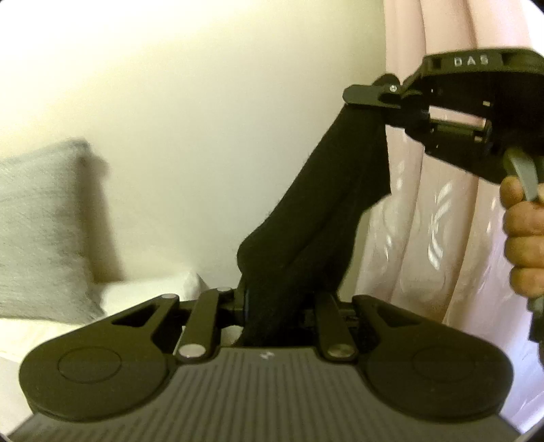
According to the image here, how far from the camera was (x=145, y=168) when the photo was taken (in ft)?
1.692

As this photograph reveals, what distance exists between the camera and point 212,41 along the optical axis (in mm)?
445

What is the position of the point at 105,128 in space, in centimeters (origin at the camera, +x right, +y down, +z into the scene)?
(-35.7, -20.0, 44.7)

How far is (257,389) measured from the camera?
4.8 cm

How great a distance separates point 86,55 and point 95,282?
56.2cm

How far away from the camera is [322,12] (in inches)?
18.57

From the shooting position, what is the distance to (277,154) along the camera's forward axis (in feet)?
1.960

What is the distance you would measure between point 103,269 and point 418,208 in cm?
76.1

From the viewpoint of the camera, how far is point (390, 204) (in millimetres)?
536

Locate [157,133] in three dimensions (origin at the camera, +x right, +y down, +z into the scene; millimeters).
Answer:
(-242, -188, 497)

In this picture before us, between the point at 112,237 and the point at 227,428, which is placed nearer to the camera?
the point at 227,428

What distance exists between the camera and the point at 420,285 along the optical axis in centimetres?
48.9

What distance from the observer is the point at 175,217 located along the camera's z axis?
22.58 inches

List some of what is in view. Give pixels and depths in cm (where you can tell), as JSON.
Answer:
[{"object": "cream wall", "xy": [203, 118], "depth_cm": 51.4}, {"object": "black garment", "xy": [316, 217]}, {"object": "pale pink curtain", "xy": [439, 220], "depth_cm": 42.9}, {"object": "grey pillow", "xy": [41, 231]}]

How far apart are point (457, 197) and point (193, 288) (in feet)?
1.954

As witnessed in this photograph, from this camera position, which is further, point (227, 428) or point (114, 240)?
point (114, 240)

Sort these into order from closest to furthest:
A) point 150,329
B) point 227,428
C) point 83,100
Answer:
point 227,428
point 150,329
point 83,100

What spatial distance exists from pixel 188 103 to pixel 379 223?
519mm
